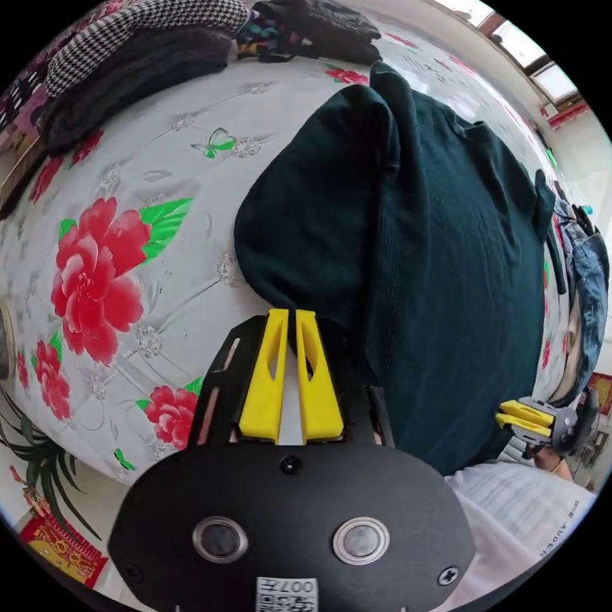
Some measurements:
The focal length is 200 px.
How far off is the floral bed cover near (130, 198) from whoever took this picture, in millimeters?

139 mm.

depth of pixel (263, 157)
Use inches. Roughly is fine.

6 in.

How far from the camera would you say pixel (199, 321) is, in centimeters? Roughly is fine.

15 cm.

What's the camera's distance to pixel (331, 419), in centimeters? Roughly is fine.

6 cm.

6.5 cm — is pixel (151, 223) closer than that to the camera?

No.

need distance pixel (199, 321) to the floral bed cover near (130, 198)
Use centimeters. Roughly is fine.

16 cm.

